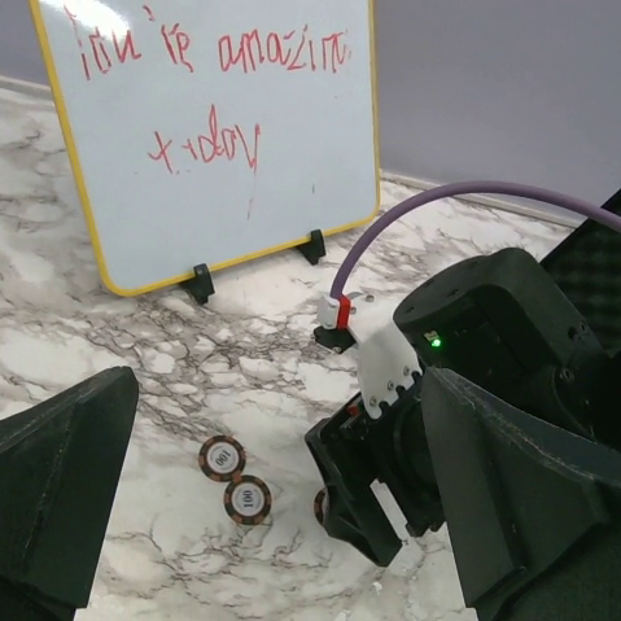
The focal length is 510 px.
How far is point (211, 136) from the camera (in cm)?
47.5
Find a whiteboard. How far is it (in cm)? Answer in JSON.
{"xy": [221, 118], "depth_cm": 47.6}
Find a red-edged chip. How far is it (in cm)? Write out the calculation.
Position in the image: (221, 453)
Edge pixels: (205, 442), (237, 474)
Size in the image = √((237 − 205)² + (474 − 442)²) = 45 px
Actual size ≈ 3.8 cm
Depth = focal length × actual size ÷ size in the image = 510 × 3.8 ÷ 45 = 43.1 cm
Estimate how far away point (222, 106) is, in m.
0.474
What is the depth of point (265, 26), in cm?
47.8
